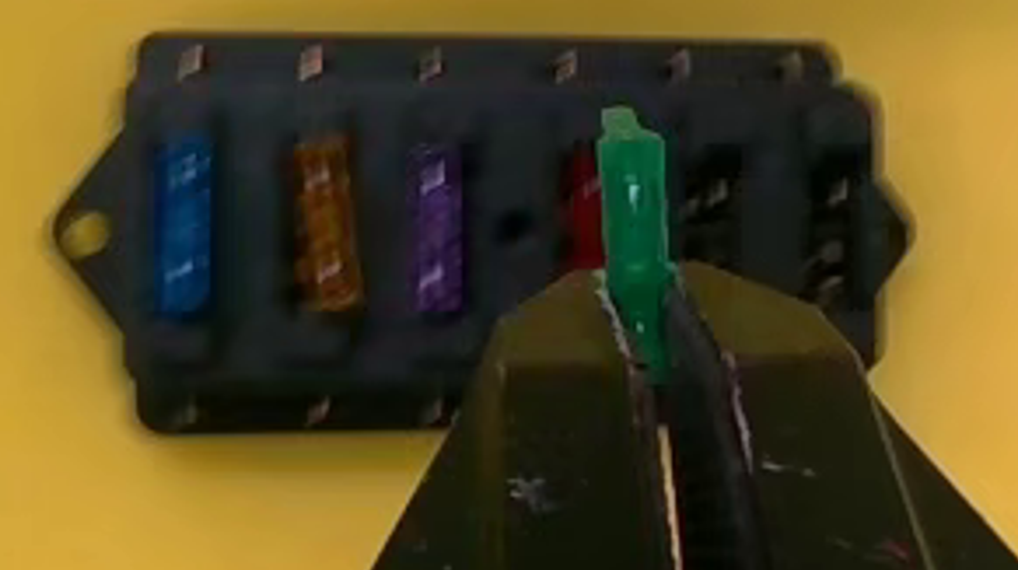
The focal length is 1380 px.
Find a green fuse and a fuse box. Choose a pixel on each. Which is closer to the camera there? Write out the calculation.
Green fuse: pixel (631, 211), depth ≈ 9.3 cm
Fuse box: pixel (474, 239), depth ≈ 16.5 cm
Compare the depths: 9.3 < 16.5
Closer: green fuse
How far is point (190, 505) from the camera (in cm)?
17.0
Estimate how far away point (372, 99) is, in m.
0.166
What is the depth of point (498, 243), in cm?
16.6
